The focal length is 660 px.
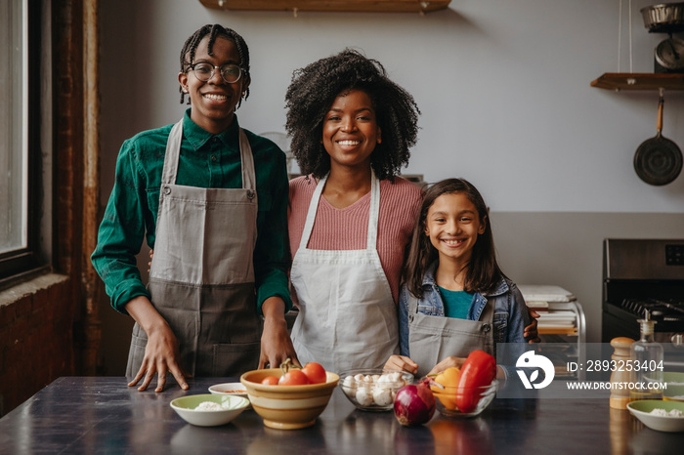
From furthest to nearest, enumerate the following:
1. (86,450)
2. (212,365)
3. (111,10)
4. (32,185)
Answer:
1. (111,10)
2. (32,185)
3. (212,365)
4. (86,450)

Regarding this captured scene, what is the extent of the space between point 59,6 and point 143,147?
1.55 metres

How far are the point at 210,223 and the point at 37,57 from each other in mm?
1565

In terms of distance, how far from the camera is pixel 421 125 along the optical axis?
3250 millimetres

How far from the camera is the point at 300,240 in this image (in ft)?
5.87

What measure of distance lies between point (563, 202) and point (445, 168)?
0.62 metres

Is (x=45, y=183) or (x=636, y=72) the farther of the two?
(x=636, y=72)

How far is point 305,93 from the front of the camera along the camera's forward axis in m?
1.83

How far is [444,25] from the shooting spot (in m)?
3.24

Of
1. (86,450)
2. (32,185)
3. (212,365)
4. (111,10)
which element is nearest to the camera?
(86,450)

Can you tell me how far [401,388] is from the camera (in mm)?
1212

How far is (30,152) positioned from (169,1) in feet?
3.49

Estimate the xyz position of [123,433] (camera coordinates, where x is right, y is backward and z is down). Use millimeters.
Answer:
(-368, -1114, 346)

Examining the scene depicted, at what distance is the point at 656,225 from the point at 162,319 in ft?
8.84

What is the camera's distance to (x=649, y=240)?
324cm

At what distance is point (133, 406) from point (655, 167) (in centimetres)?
285

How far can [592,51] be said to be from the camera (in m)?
3.26

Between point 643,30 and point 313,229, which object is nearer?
point 313,229

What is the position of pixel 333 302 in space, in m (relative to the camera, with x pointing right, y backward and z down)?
(-0.02, -1.73, 0.20)

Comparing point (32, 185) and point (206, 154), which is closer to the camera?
point (206, 154)

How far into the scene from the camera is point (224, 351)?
5.23 feet

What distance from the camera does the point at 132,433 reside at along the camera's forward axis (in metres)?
1.12

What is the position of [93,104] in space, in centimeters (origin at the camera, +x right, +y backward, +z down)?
(-111, -296, -55)
